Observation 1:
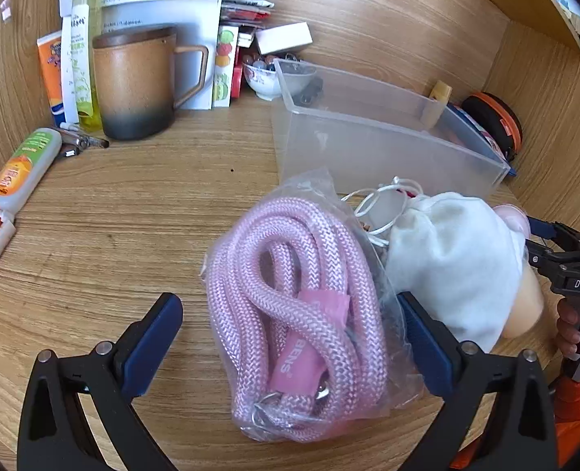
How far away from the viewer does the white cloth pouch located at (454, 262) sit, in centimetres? 9.7 cm
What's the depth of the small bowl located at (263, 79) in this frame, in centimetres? 27.6 cm
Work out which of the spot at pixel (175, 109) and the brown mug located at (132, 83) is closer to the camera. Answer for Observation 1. the brown mug located at (132, 83)
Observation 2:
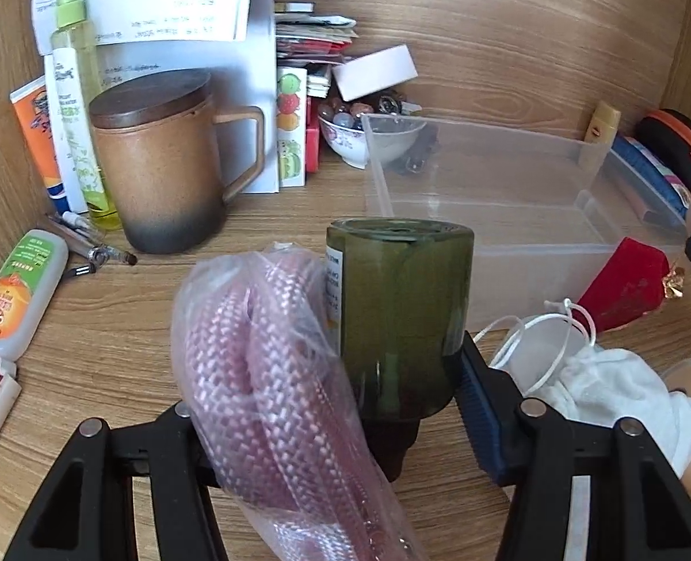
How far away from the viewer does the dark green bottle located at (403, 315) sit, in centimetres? 8.8 cm
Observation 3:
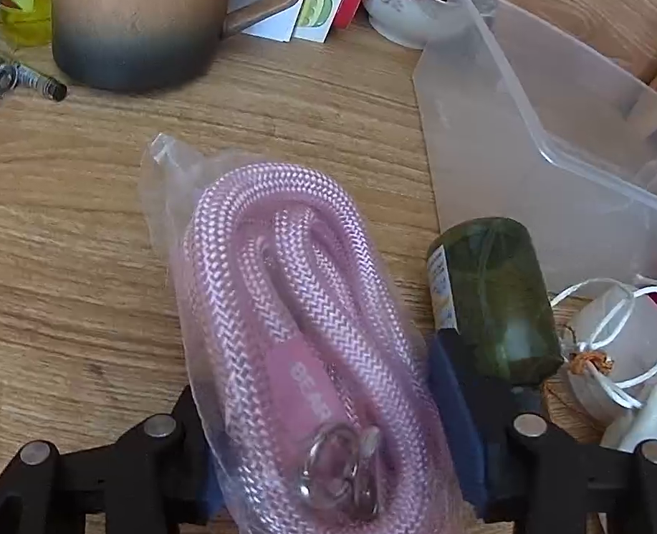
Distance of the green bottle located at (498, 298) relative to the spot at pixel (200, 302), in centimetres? 8.8 cm
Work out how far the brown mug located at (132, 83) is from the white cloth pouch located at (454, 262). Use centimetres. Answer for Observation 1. 26.9 cm
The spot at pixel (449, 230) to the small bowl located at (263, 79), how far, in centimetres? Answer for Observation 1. 28.7 cm
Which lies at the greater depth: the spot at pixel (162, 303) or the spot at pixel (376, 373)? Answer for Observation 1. the spot at pixel (162, 303)
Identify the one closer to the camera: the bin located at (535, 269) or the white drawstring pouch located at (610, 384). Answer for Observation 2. the white drawstring pouch
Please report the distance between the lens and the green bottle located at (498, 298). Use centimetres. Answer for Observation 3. 13.0 cm
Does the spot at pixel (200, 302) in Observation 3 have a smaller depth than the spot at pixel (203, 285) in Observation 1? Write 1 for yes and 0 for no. 1
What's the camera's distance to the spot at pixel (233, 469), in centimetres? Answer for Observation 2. 6.6 cm
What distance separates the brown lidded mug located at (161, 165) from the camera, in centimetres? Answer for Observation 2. 18.7 cm
